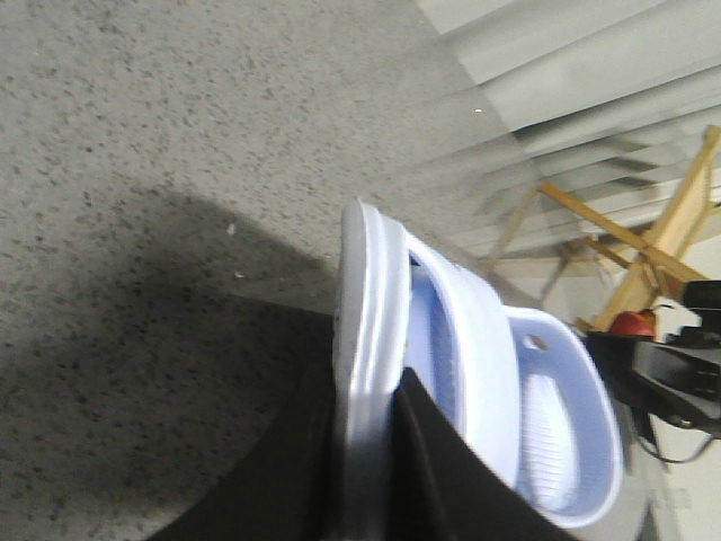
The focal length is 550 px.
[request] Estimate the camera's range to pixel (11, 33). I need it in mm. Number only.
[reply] 160
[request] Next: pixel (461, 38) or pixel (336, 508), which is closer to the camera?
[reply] pixel (336, 508)
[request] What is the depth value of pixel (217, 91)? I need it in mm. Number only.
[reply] 237
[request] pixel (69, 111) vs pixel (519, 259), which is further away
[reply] pixel (519, 259)
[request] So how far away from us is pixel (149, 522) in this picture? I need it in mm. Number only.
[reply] 162
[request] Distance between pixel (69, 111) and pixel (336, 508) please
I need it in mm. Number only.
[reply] 144
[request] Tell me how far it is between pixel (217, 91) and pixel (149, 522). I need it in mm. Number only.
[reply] 164
